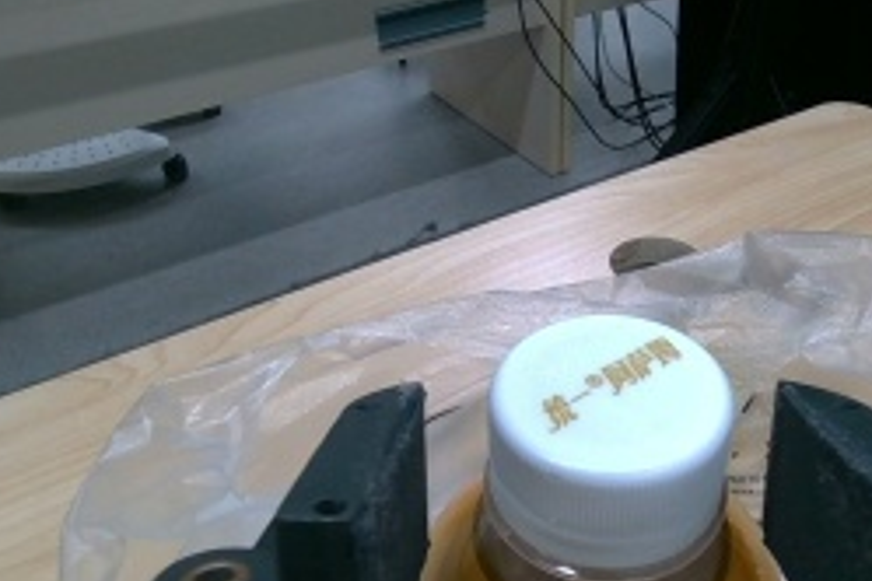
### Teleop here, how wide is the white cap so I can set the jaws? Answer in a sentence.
The white cap has a width of 2.7 centimetres.

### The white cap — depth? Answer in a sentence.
The camera sees the white cap at a depth of 8.9 centimetres.

